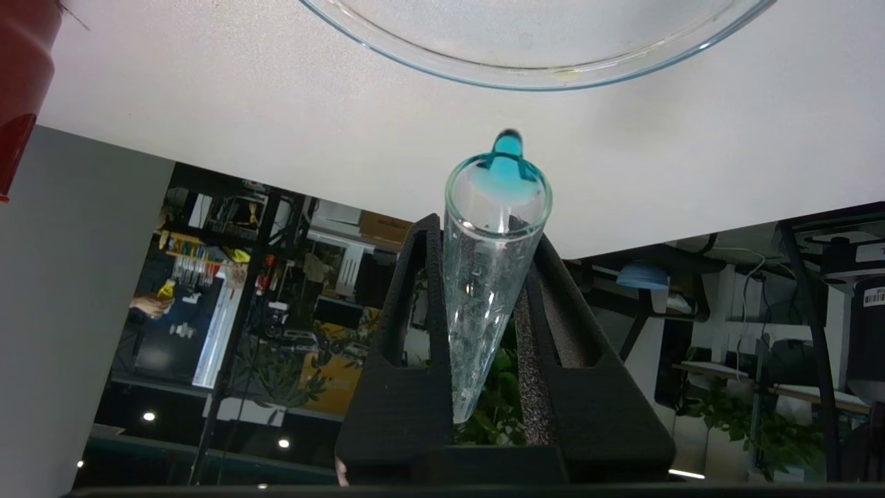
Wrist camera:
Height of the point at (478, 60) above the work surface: 0.035 meters
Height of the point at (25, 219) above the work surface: 0.095 meters
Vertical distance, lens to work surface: 0.096 meters
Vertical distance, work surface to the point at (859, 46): 0.000 meters
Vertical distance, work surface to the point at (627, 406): 0.103 meters
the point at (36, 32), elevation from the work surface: 0.020 meters
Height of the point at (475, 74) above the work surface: 0.039 meters
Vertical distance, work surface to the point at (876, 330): 0.048 meters
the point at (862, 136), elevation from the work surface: 0.000 meters
